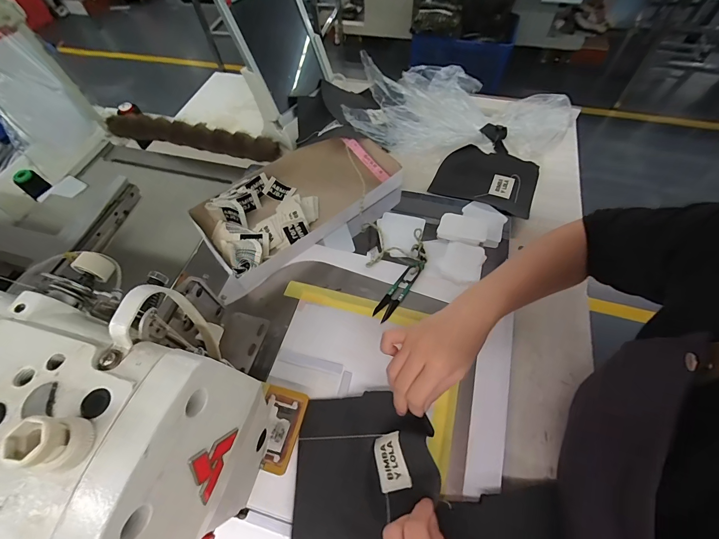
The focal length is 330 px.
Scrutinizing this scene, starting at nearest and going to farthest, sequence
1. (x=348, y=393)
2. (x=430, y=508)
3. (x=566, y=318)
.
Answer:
1. (x=430, y=508)
2. (x=348, y=393)
3. (x=566, y=318)

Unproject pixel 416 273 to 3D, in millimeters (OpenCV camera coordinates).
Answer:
(81, 6, 467)

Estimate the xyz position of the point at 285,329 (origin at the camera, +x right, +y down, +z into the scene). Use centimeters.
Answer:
(-9.7, 7.9, 43.6)

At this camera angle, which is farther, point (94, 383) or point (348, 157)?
point (348, 157)

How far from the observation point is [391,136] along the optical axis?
0.568 m

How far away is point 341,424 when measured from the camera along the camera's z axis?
0.356 metres

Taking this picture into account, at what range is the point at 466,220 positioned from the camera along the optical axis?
513 millimetres

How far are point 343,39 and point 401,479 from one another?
2671 mm

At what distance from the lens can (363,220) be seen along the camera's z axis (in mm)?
524

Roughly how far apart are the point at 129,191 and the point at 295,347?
0.355 meters

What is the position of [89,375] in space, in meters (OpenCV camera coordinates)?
(-0.125, 0.049, 0.154)

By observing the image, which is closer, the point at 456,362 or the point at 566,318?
the point at 456,362

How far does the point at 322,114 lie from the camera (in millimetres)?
638

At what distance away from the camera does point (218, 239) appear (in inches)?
19.48

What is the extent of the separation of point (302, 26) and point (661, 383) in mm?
667

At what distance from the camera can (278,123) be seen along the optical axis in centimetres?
59.9

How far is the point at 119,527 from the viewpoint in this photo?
0.436 feet

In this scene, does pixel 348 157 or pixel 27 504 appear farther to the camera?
pixel 348 157

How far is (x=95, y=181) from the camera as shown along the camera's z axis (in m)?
0.597

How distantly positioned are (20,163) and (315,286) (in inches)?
30.36

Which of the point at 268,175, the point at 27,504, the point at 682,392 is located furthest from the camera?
the point at 268,175

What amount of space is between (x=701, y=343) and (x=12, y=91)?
3.456ft

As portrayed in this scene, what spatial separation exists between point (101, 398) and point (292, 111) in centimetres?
57.9
